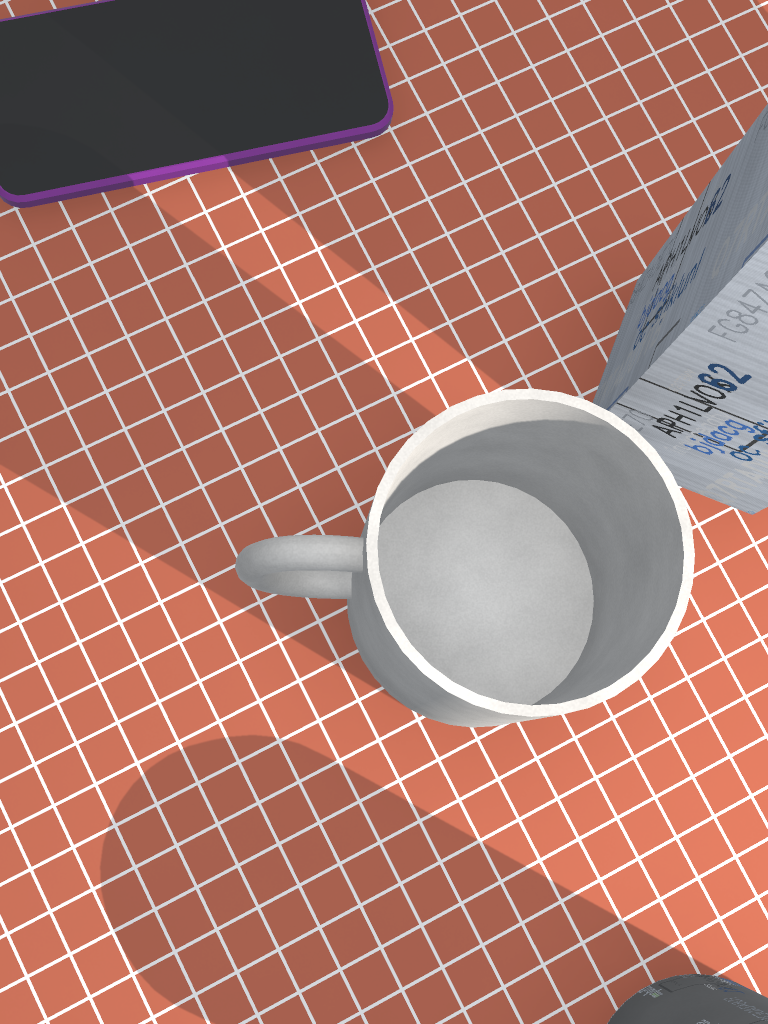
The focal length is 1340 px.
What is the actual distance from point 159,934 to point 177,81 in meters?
0.30

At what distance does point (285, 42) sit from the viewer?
497 millimetres

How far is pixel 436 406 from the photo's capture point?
48.4 cm

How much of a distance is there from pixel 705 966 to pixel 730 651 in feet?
0.35

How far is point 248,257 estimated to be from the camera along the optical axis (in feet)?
1.60

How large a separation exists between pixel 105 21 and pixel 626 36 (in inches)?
7.76

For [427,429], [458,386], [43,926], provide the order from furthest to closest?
[458,386] → [43,926] → [427,429]

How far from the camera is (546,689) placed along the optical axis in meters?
0.46

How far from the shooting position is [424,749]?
0.46m

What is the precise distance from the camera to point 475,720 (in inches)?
16.15

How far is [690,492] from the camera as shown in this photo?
485 millimetres

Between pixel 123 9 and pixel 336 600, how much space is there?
232 mm

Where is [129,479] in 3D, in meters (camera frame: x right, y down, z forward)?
(-0.089, -0.011, 0.471)

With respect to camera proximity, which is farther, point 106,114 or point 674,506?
point 106,114

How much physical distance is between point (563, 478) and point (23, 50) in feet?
0.82

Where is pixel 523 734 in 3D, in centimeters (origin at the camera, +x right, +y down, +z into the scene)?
(4.8, 7.7, 46.5)

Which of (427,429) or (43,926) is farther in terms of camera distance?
(43,926)

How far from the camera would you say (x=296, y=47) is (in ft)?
1.63

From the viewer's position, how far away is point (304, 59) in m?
0.50

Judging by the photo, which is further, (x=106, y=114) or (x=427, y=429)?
(x=106, y=114)

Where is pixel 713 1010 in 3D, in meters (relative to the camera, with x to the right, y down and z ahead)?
(0.097, 0.146, 0.394)

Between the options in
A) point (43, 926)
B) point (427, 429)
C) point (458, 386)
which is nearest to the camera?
point (427, 429)

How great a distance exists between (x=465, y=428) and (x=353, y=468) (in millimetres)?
93
